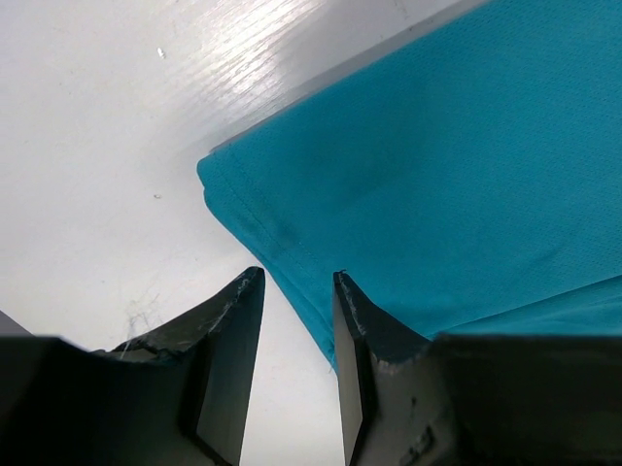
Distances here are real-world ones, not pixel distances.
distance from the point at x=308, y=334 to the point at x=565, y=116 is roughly 0.16 metres
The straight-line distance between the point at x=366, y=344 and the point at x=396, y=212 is 0.10 metres.
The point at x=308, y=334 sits 0.22 metres from the camera.
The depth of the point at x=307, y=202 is 0.17 metres.
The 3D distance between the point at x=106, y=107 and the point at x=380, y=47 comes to 0.12 metres.
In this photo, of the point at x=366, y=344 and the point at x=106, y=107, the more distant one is the point at x=106, y=107.
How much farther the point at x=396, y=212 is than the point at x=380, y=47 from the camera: 0.03 metres.
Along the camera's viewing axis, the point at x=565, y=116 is 0.14 metres out.
